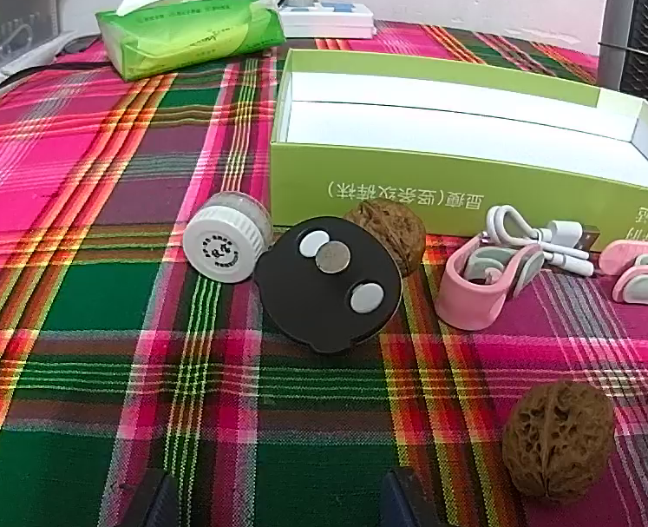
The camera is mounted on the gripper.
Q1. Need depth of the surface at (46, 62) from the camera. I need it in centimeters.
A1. Roughly 50.8 centimeters from the viewpoint.

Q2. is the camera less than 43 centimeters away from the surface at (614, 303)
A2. Yes.

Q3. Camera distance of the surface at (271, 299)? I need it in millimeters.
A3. Approximately 163 millimeters.

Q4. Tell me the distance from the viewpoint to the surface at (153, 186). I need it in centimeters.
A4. Maybe 23.7 centimeters.

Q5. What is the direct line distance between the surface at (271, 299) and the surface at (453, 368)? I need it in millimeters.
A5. It comes to 59 millimeters.

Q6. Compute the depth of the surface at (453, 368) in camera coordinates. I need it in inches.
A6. Looks like 6.1 inches.

